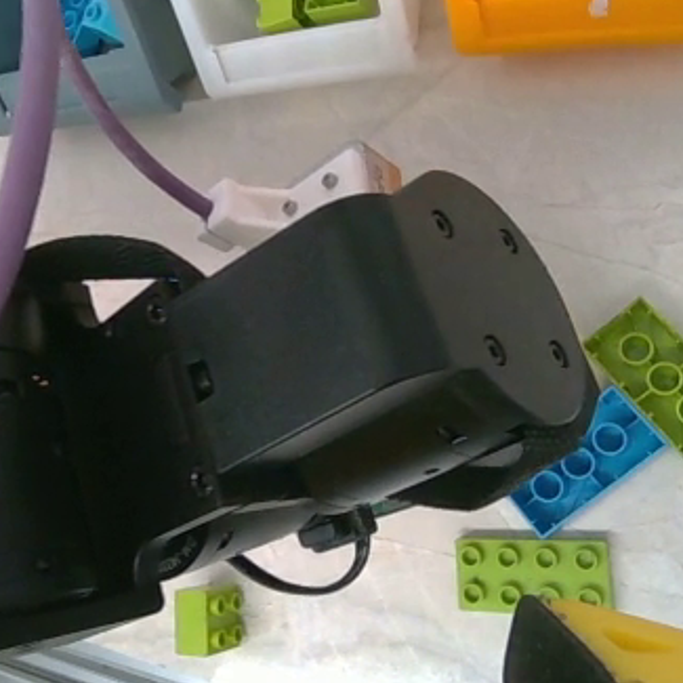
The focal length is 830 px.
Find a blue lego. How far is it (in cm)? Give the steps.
Location: (623, 440)
Edges: (526, 517), (639, 414)
Apparent span = √((639 − 526)² + (517 − 414)²) = 153 px
Physical span ≈ 6.3 cm
Depth = focal length × physical span ÷ apparent span = 830 × 6.3 ÷ 153 = 34.2 cm
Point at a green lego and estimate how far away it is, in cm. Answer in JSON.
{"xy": [679, 391], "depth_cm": 32.7}
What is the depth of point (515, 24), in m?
0.369
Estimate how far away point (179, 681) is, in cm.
44.8
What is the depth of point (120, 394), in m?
0.183
